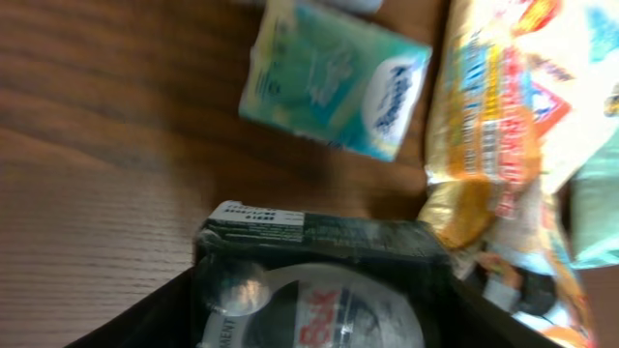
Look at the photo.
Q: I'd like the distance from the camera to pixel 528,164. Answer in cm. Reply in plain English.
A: Pixel 528,164 has a depth from the camera of 13 centimetres.
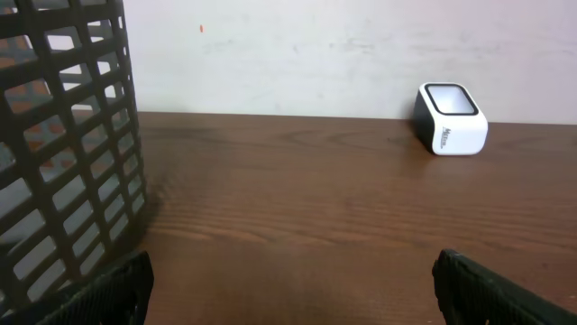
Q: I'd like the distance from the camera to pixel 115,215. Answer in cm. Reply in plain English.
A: Pixel 115,215 has a depth from the camera of 28 centimetres.
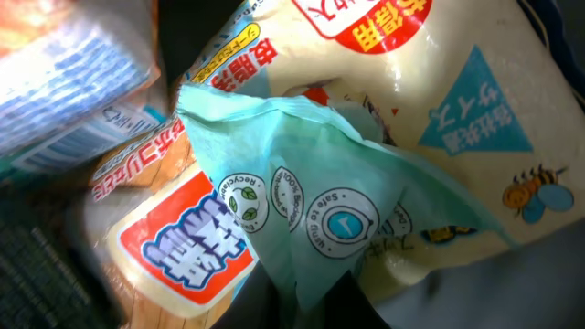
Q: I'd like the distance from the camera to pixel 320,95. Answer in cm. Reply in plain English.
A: Pixel 320,95 has a depth from the camera of 9 centimetres.
